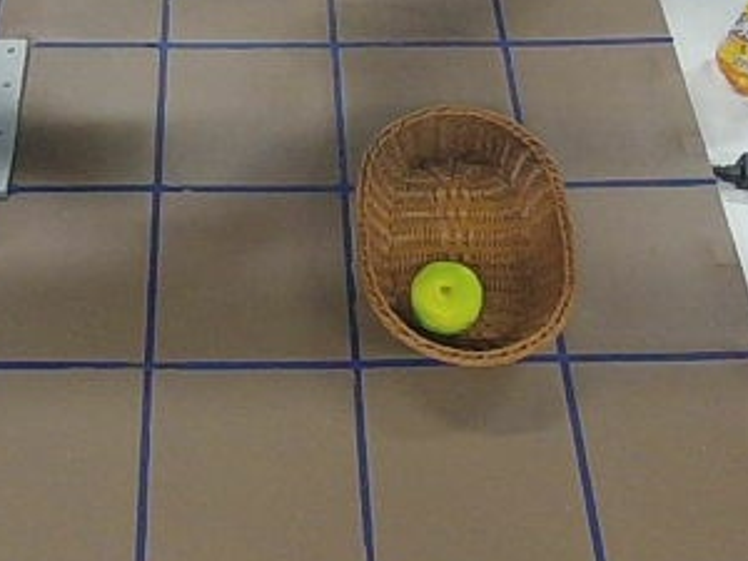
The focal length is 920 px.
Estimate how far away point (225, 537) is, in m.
0.967
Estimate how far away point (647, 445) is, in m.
1.008
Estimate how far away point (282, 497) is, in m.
0.985
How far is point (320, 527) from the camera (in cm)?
97.2
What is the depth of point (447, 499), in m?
0.982
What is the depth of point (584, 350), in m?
1.065
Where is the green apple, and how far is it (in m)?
(447, 297), 1.008 m
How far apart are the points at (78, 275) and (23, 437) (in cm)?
20.5
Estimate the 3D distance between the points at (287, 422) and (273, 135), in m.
0.391
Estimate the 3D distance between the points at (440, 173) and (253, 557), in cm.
52.0
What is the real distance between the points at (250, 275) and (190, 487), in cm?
26.4
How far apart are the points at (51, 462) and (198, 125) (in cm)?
47.7
